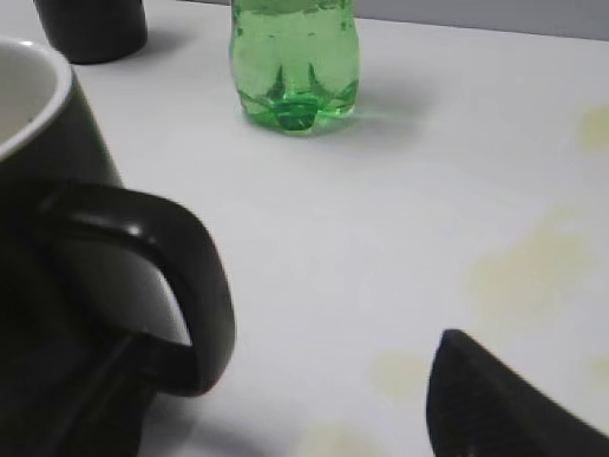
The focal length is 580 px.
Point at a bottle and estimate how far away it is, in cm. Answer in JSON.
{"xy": [295, 50], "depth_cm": 24.4}
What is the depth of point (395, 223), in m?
0.217
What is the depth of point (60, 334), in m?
0.123
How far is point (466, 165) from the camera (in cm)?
24.2
